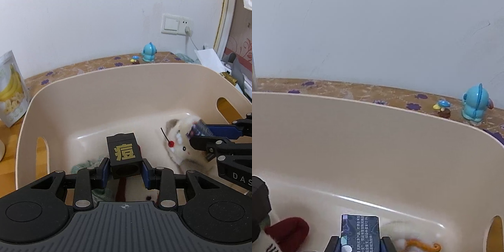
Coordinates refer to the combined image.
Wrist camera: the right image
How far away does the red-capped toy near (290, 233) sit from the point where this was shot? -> I'd say 0.214m.
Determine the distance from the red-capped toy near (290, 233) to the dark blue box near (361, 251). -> Around 0.130m.
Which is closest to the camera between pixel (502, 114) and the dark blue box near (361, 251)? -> Pretty sure it's the dark blue box near (361, 251).
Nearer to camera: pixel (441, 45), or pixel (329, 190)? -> Pixel (329, 190) sits closer.
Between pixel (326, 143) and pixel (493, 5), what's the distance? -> Best guess: 0.434m.
